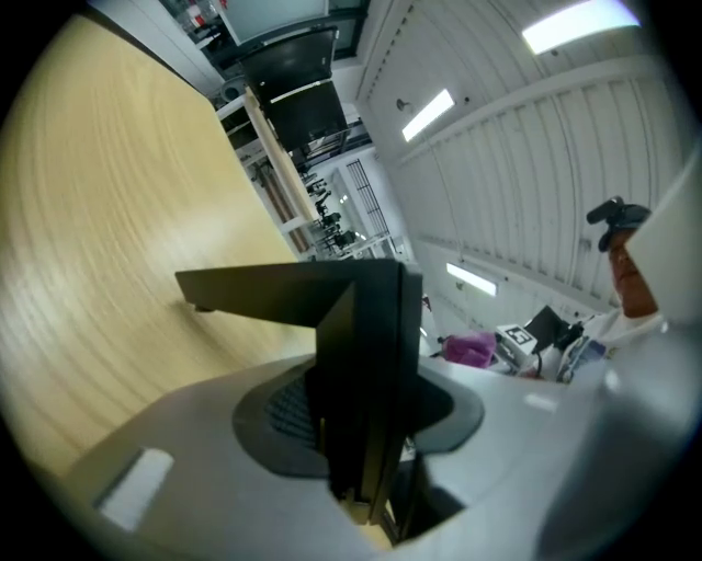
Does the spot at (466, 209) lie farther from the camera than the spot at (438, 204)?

No.

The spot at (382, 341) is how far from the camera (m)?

It's roughly 0.07 m from the lens.

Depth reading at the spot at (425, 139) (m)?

Depth: 1.85 m.

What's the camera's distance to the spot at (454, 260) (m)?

Somewhere near 2.76 m.

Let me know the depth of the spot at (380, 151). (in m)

3.31 m.

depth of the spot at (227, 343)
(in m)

The spot at (227, 343) sits about 0.10 m away.

